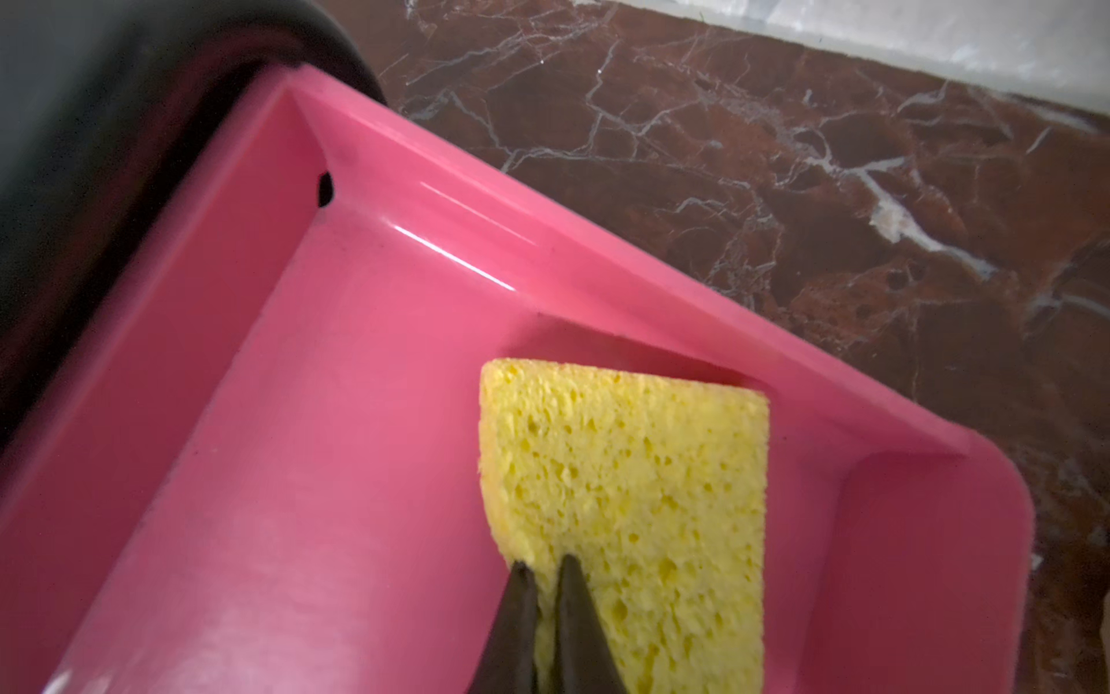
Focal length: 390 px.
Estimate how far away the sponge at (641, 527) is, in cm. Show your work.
Physical span ≈ 7.4 cm
Opposite edges: (488, 524), (764, 531)
Span in pixels = √((764 - 488)² + (531 - 524)²) = 276 px
Depth = focal length × physical span / span in pixels = 390 × 7.4 / 276 = 10.5 cm
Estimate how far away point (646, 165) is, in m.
0.25
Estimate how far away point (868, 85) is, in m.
0.24
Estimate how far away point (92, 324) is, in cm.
7.7
